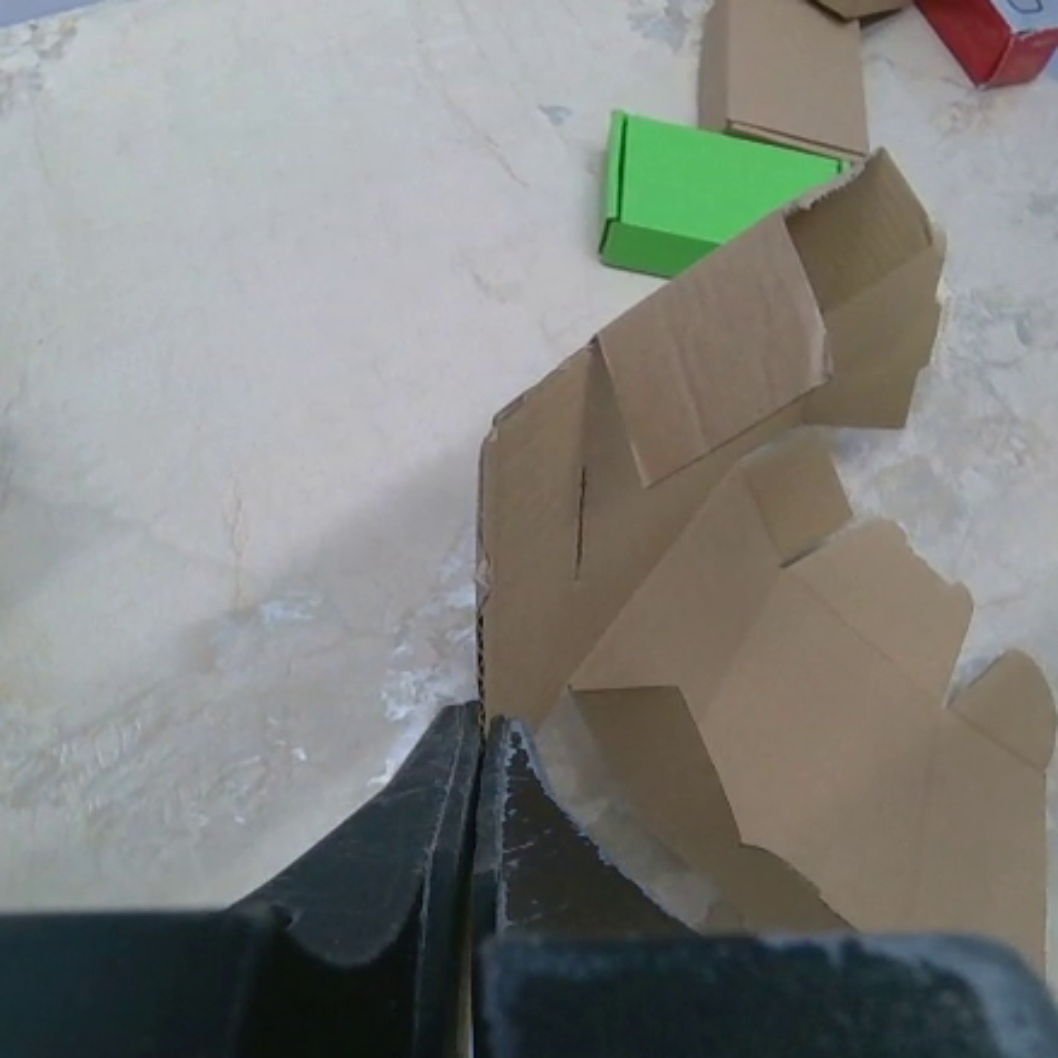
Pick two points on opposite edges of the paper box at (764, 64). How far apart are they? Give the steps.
Actual span ≈ 9.2 cm
Opposite edges: (704, 51), (862, 85)
Span in pixels = √((862 − 704)² + (85 − 51)²) = 162 px
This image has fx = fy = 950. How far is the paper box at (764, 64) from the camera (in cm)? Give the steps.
Distance = focal length × actual span ÷ span in pixels = 950 × 9.2 ÷ 162 = 54.0 cm
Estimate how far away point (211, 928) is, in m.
0.034
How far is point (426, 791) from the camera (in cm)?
10.7
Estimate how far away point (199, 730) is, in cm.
33.9
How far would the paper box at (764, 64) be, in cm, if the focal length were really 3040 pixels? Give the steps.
Distance = focal length × actual span ÷ span in pixels = 3040 × 9.2 ÷ 162 = 172.6 cm
